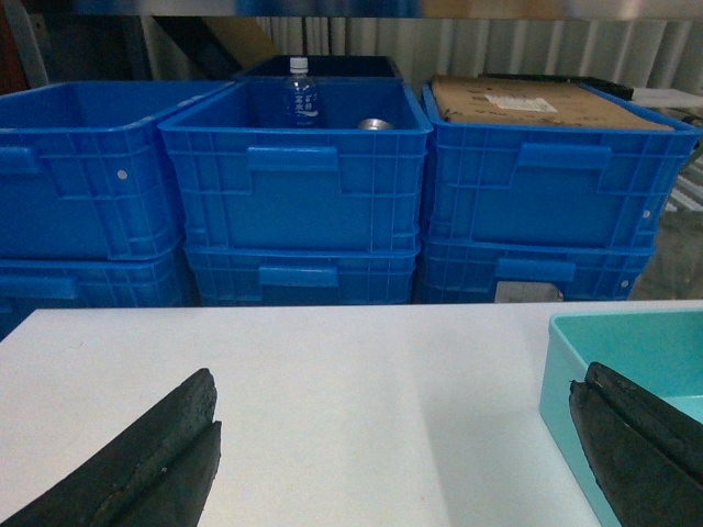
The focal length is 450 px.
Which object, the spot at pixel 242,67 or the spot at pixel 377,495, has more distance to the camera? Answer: the spot at pixel 242,67
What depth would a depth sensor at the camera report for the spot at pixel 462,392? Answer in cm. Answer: around 44.0 centimetres
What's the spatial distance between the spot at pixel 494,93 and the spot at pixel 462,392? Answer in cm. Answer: around 55.0 centimetres
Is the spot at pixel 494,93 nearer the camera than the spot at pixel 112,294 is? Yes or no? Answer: no
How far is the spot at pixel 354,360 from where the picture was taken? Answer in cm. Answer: around 48.0 centimetres
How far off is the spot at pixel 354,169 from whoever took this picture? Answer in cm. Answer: around 52.1 centimetres
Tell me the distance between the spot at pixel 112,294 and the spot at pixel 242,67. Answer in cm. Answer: around 92.3 centimetres
